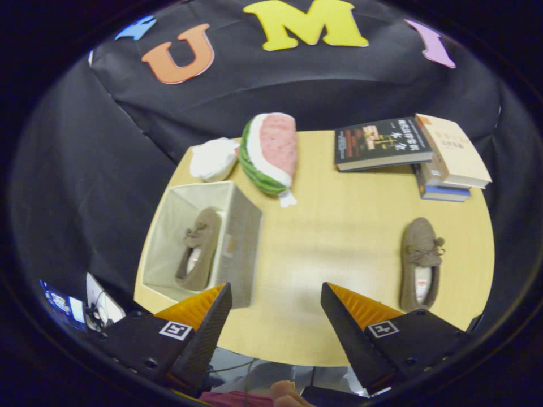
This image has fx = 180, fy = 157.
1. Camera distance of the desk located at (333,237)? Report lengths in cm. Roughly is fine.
39 cm.
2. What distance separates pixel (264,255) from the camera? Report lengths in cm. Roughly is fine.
41 cm, roughly.
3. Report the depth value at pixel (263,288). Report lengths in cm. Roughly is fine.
36 cm from the camera.
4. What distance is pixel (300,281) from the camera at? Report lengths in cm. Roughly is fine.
That's 35 cm.
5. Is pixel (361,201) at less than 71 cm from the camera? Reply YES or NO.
YES
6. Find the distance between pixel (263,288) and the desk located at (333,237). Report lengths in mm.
Around 204 mm.
